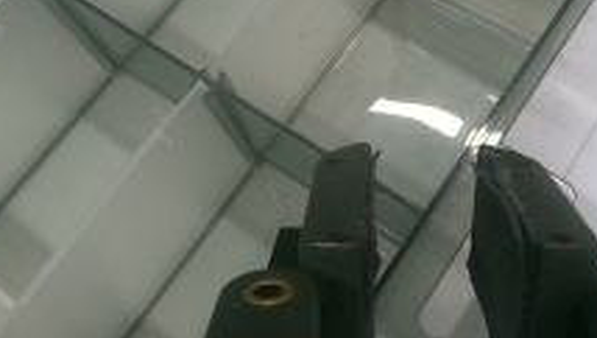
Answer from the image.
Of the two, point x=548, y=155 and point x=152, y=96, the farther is point x=152, y=96.
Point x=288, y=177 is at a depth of 14.7 centimetres.
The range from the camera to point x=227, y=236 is 14.8 centimetres.
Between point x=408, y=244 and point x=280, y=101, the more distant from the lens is point x=280, y=101.
